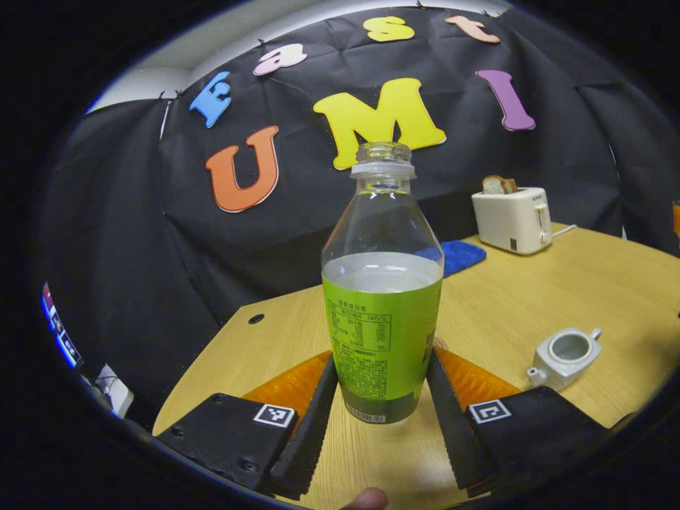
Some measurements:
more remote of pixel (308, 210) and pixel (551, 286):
pixel (308, 210)
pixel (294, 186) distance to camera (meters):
0.620
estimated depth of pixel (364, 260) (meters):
0.092
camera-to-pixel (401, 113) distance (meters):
0.515
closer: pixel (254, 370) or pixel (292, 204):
pixel (254, 370)
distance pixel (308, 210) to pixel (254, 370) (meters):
0.476
